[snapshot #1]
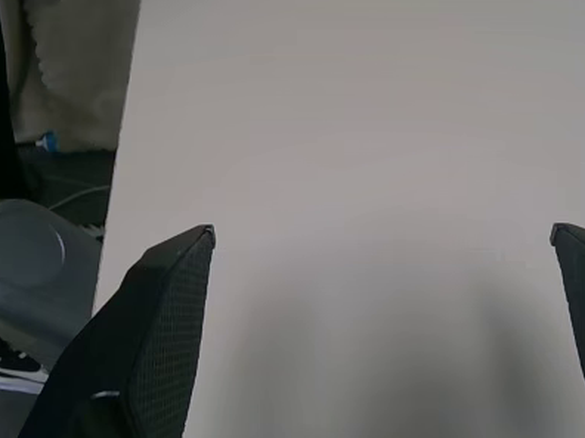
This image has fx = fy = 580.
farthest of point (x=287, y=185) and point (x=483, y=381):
point (x=287, y=185)
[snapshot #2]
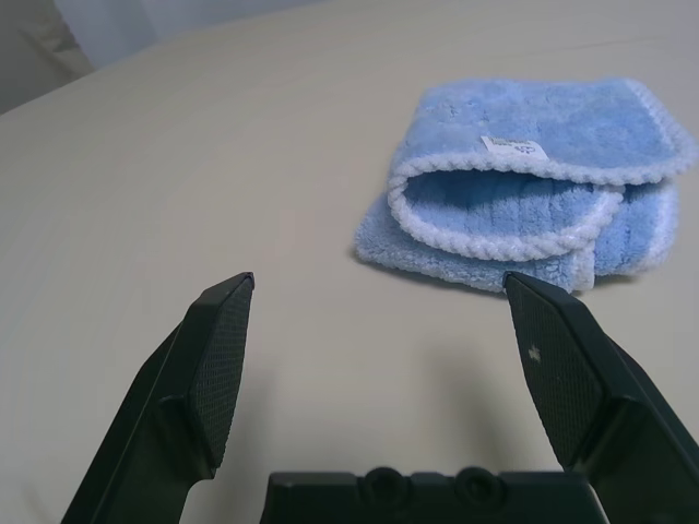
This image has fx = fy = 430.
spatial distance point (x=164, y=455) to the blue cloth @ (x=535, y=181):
16.6 centimetres
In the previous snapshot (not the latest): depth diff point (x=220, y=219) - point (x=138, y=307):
15.0 centimetres
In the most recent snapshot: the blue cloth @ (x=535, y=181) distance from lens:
17.8 centimetres
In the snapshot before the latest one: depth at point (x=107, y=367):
8.4 centimetres
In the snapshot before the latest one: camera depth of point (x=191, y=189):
25.7 centimetres
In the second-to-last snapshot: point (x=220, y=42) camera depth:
32.6 centimetres
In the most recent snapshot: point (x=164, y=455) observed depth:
7.7 centimetres
